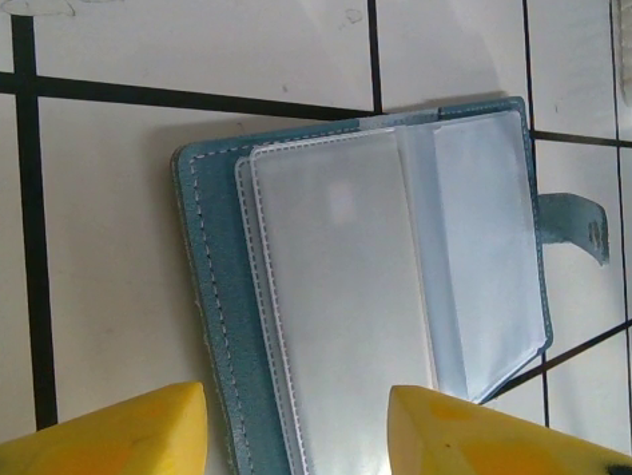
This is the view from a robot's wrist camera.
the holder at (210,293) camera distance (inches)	4
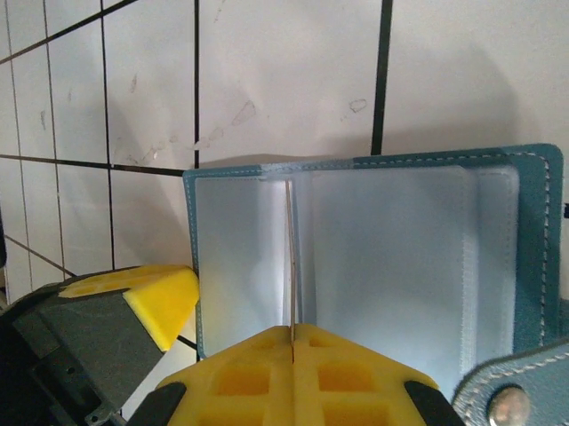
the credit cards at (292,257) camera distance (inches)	6
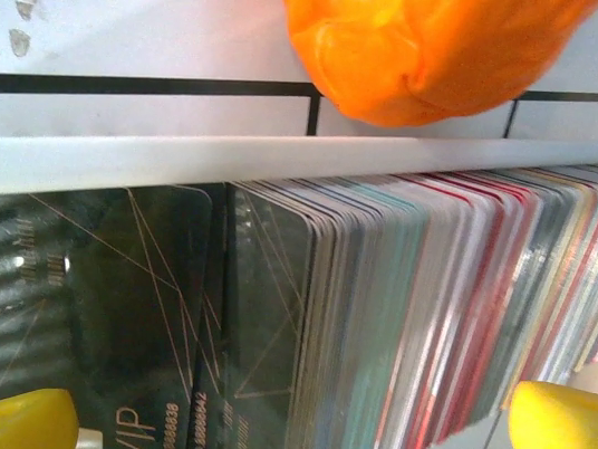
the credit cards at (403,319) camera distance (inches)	4
